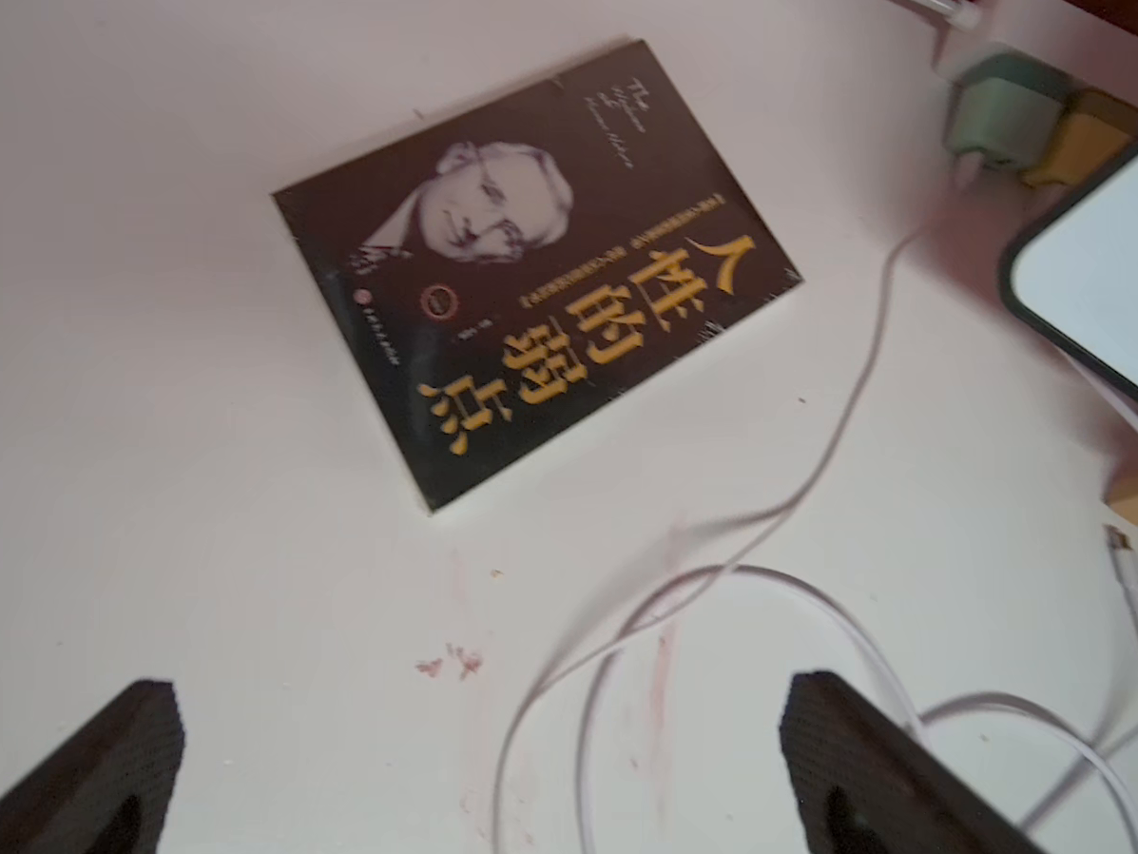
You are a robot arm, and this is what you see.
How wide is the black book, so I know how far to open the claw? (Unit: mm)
Roughly 145 millimetres.
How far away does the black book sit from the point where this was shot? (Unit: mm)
Roughly 286 millimetres.
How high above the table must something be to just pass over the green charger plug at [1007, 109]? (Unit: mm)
Roughly 41 millimetres.
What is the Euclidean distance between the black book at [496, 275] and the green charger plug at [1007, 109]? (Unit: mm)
Roughly 295 millimetres.
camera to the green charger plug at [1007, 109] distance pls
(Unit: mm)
Roughly 342 millimetres.
